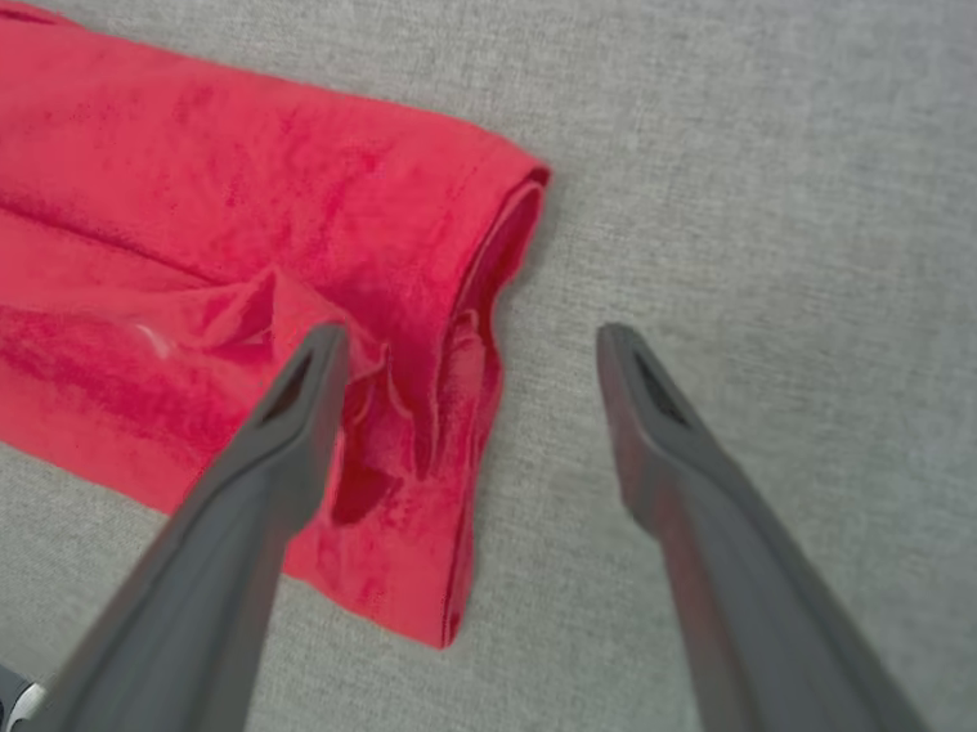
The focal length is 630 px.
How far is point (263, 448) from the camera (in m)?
0.080
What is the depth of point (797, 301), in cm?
13.9
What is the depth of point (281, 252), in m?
0.161
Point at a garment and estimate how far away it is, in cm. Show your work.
Location: (68, 224)
Edge pixels: (2, 441), (116, 37)
Size in the image = √((116 − 2)² + (441 − 37)²) = 420 px
True size ≈ 12.5 cm
Depth = focal length × true size ÷ size in the image = 630 × 12.5 ÷ 420 = 18.8 cm
